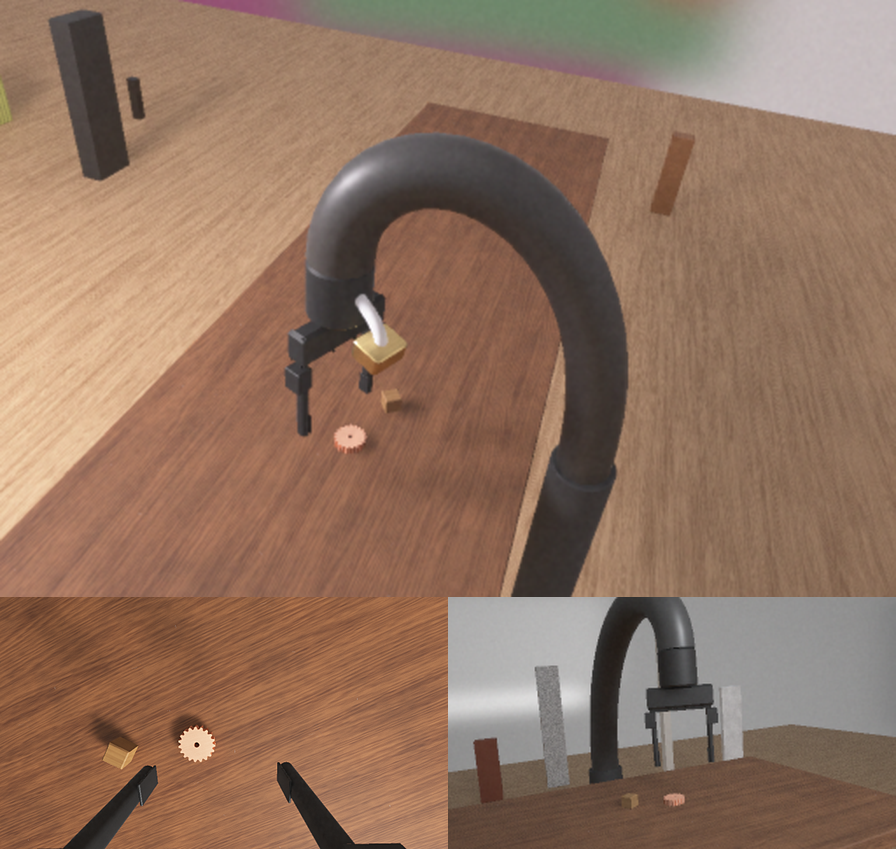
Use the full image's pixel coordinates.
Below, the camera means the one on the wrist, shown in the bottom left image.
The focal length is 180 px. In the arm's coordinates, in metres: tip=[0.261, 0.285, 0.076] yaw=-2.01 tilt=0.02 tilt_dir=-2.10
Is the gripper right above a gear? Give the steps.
Gear: at (195, 748)
Where the gripper would land: (218, 742)
Offset right in the image ≈ -0.027 m
Offset up in the image ≈ -0.003 m
Image right, in the arm's axes = (cos(yaw), sin(yaw)) = (cos(-2.01), sin(-2.01)) = (-0.425, -0.905)
Image up, in the arm's axes = (-sin(yaw), cos(yaw)) = (0.905, -0.425)
Move = offset right × image right + offset up × image up = -0.027 × (-0.425, -0.905) + (-0.003) × (0.905, -0.425) = (0.009, 0.026) m
Goal = tip + move = (0.261, 0.285) + (0.009, 0.026) = (0.270, 0.311) m
Distance to move = √(0.009² + 0.026²) = 0.028 m
Lined up (within 0.02 m)? 0.028 ≥ 0.02, so no
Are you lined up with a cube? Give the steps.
Cube: at (120, 752)
Where the gripper would land: (218, 742)
Offset right in the image ≈ -0.108 m
Offset up in the image ≈ 0.000 m
Image right, in the arm's axes = (cos(yaw), sin(yaw)) = (cos(-2.01), sin(-2.01)) = (-0.425, -0.905)
Image up, in the arm's axes = (-sin(yaw), cos(yaw)) = (0.905, -0.425)
Move = offset right × image right + offset up × image up = -0.108 × (-0.425, -0.905) + 0.000 × (0.905, -0.425) = (0.046, 0.098) m
Goal = tip + move = (0.261, 0.285) + (0.046, 0.098) = (0.307, 0.383) m
Distance to move = √(0.046² + 0.098²) = 0.108 m
Lined up (within 0.02 m)? 0.108 ≥ 0.02, so no
